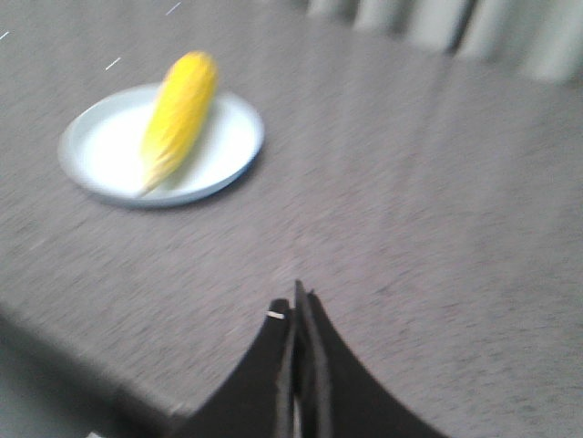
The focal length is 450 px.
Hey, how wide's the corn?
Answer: about 1.9 inches
